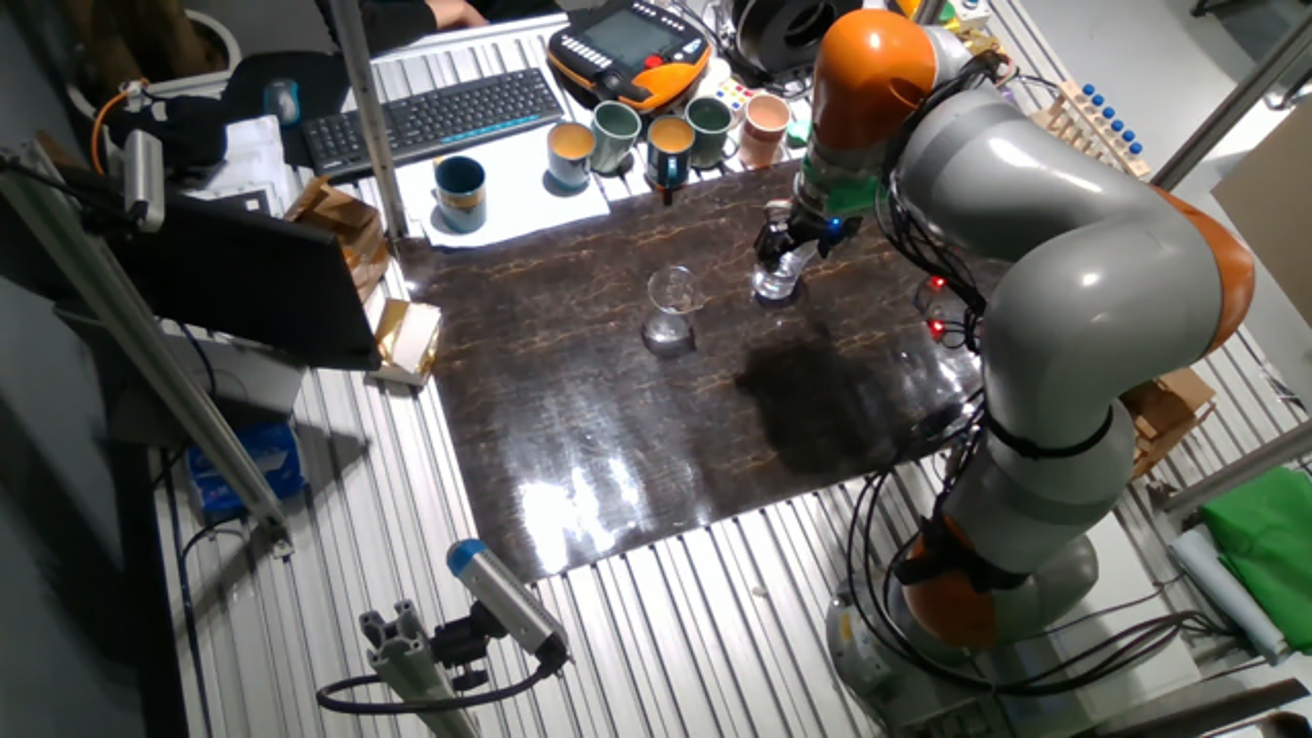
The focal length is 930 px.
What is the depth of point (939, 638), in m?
0.974
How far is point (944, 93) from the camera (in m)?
1.006
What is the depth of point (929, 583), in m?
0.961
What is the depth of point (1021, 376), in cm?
73.8
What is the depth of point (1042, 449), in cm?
80.3
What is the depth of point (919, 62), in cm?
96.0
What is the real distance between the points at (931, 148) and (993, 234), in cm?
10.1
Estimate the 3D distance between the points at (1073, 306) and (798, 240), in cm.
58.4
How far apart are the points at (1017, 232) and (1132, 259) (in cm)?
13.5
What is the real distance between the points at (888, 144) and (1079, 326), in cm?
41.0
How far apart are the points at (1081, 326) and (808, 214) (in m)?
0.542
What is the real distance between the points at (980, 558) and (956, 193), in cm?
35.6
